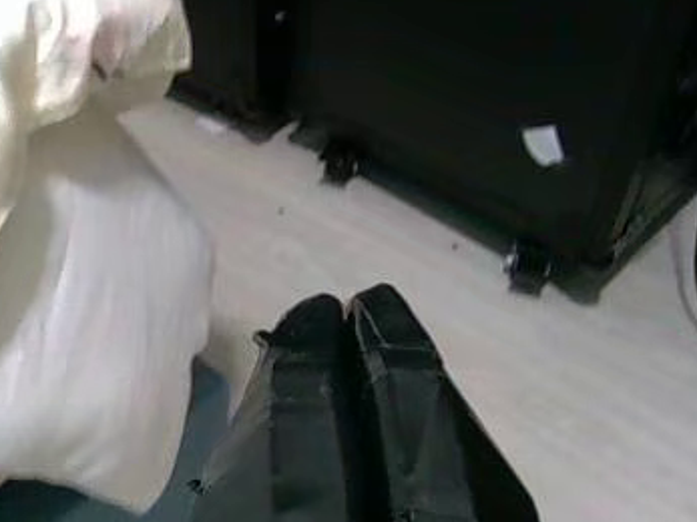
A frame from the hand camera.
If I'm looking through this camera, how far away is point (87, 300), in cm?
34.7 cm
Give me the range from the camera to point (631, 181). [cm]
84.0 cm
Quick one: point (95, 480) or point (641, 266), which is farther out from the camera?
point (641, 266)
distance camera point (412, 412)
[cm]
7.7 cm
what depth is point (121, 362) at
[cm]
36.9 cm
Find the depth of point (507, 145). [cm]
90.5 cm
Point (641, 266) to point (412, 412), how far, in cm?
101.6 cm
